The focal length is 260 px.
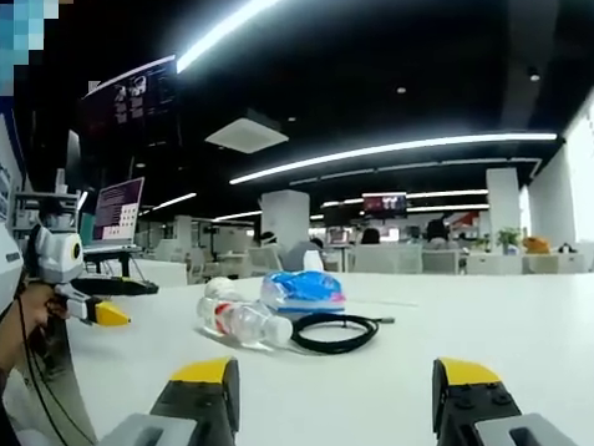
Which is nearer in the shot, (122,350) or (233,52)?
(122,350)

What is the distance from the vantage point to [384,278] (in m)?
1.006

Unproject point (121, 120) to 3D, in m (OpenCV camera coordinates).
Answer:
(-0.717, -0.421, 0.835)

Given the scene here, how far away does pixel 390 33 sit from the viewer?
1.992 meters

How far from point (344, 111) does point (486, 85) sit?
206.6cm

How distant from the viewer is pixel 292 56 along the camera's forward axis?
2.482 meters

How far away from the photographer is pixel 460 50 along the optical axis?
198.3 cm

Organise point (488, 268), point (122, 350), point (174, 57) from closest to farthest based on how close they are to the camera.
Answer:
1. point (122, 350)
2. point (174, 57)
3. point (488, 268)

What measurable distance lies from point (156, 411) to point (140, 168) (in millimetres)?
5690

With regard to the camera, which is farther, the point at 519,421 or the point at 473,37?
the point at 473,37

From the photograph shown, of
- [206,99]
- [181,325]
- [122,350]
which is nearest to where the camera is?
[122,350]

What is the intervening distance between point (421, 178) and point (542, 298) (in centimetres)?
523.0

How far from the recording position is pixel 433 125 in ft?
12.167

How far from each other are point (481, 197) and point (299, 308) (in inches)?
232.01

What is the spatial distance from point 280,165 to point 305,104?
1867 mm

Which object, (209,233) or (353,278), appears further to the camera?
(209,233)

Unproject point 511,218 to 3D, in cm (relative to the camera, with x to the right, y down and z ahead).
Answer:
(447.0, -19.6, 425.0)

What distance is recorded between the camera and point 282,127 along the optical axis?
12.917ft

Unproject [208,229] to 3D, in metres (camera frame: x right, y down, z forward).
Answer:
(-1.839, 0.117, 5.286)

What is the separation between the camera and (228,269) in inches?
193.49

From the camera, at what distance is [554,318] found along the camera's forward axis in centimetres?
26.7

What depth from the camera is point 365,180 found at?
5.418 meters

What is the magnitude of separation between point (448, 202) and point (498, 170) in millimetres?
1451
